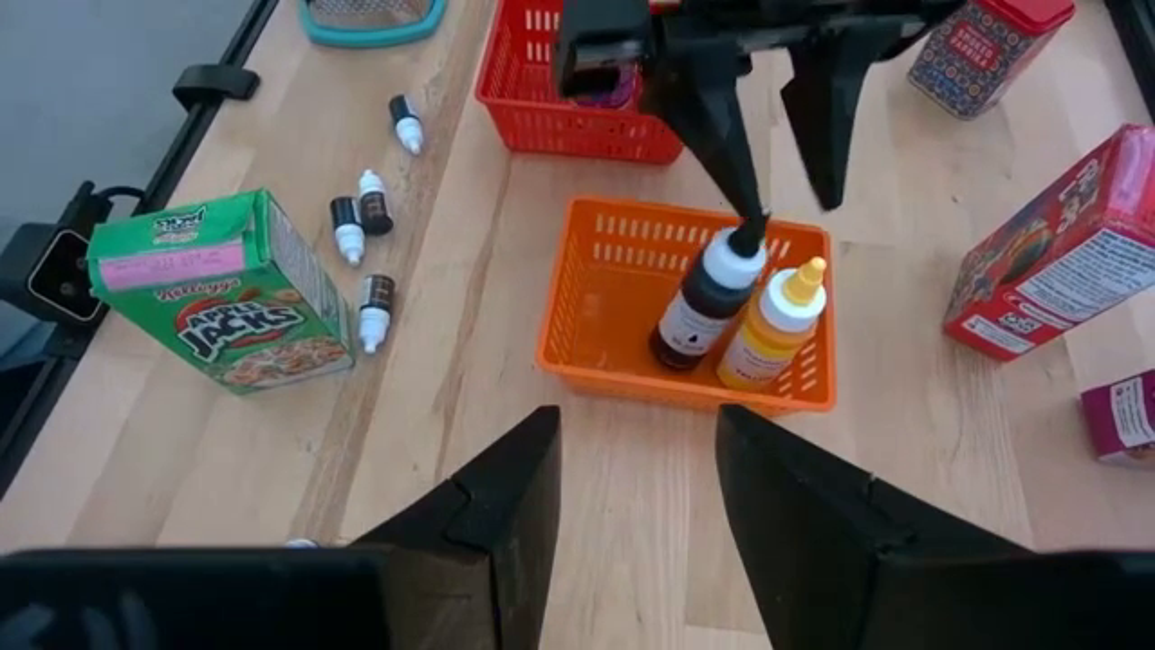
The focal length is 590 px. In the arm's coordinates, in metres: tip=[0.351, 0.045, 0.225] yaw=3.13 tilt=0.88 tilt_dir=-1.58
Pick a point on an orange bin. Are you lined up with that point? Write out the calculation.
Orange bin: at (596, 297)
Going straight down, the gripper lands at: (603, 579)
Error right in the picture ≈ -0.002 m
Error up in the picture ≈ 0.166 m
Picture right, in the arm's axes = (cos(yaw), sin(yaw)) = (cos(3.13), sin(3.13)) = (-1.000, 0.012)
Picture up, in the arm's axes = (-sin(yaw), cos(yaw)) = (-0.012, -1.000)
Move = error right × picture right + error up × picture up = -0.002 × (-1.000, 0.012) + 0.166 × (-0.012, -1.000) = (0.000, -0.166) m
Target = tip + move = (0.351, 0.045) + (0.000, -0.166) = (0.351, -0.121) m
Distance to move = √(0.000² + (-0.166)²) = 0.166 m
Lined up (within 0.02 m)? 0.166 ≥ 0.02, so no
